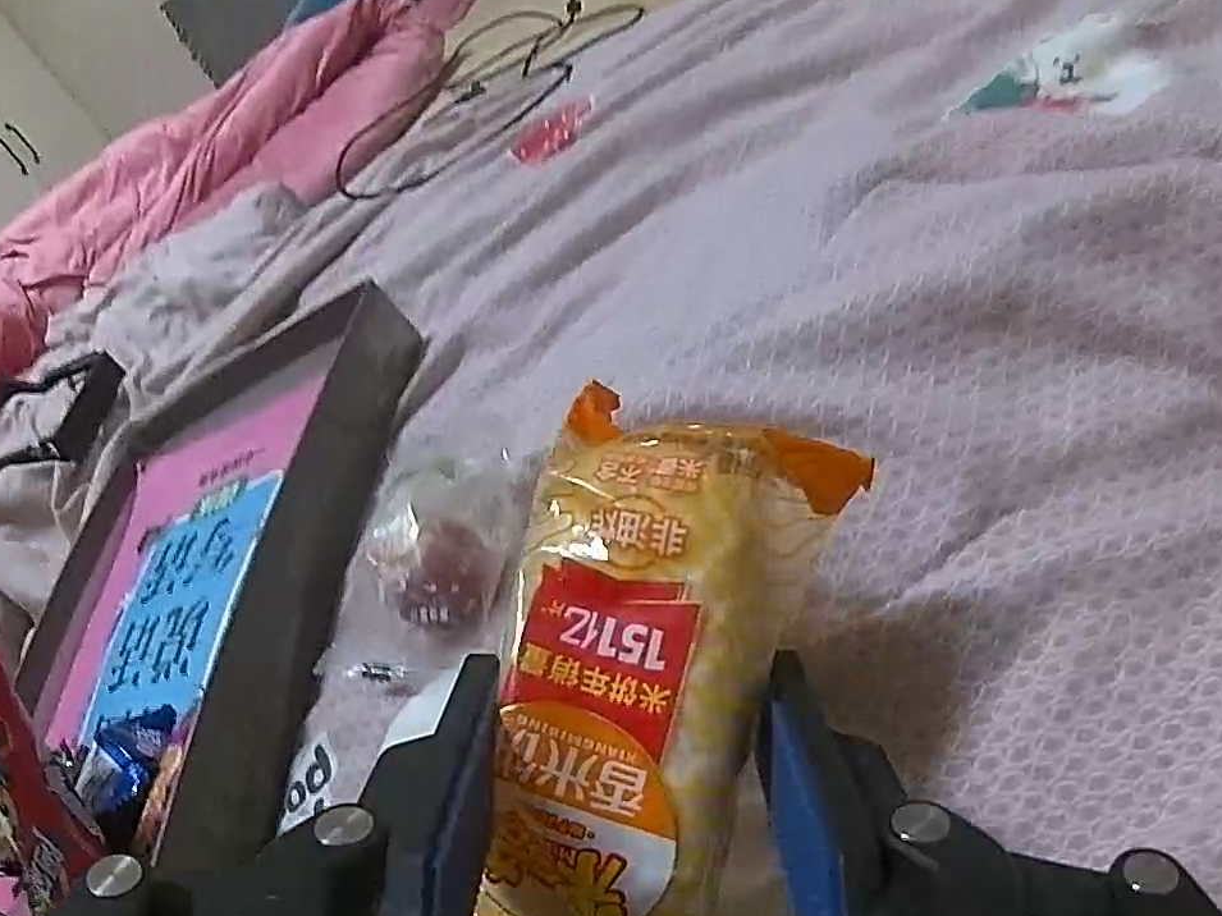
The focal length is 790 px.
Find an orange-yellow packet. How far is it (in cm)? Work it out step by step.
Position in the image: (668, 557)
Opposite edges: (508, 668), (748, 746)
Size in the image = sqrt((748 - 508)^2 + (746 - 668)^2) = 252 px
Real size: about 3.6 cm
Distance from the camera = focal length * real size / size in the image = 790 * 3.6 / 252 = 11.3 cm
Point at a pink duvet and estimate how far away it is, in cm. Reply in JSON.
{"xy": [348, 77], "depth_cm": 85.6}
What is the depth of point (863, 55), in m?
0.299
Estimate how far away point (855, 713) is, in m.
0.135
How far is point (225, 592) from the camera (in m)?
0.286
